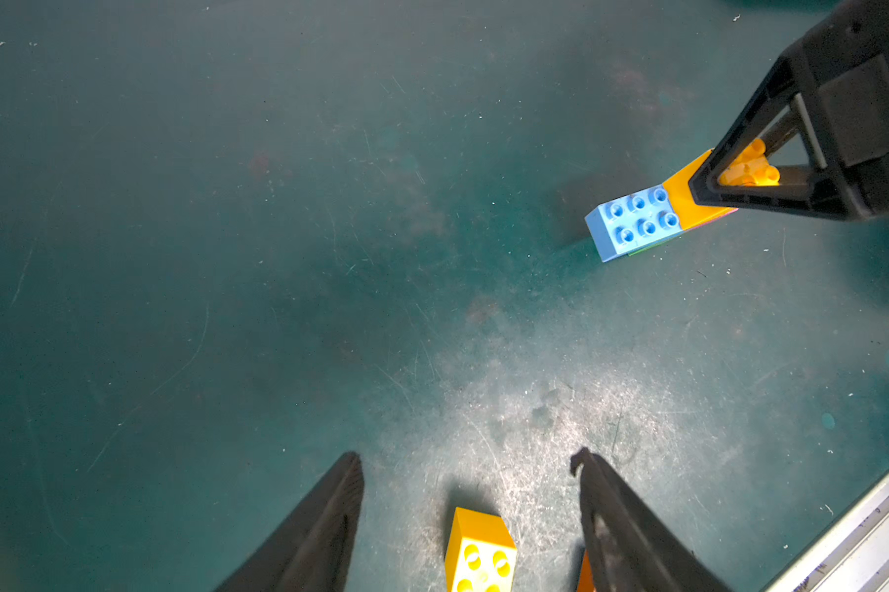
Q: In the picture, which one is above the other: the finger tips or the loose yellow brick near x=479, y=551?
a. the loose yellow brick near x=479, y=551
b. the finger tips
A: b.
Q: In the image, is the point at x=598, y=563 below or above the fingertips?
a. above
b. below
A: b.
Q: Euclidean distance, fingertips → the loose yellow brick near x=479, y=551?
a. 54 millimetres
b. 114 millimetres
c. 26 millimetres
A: b.
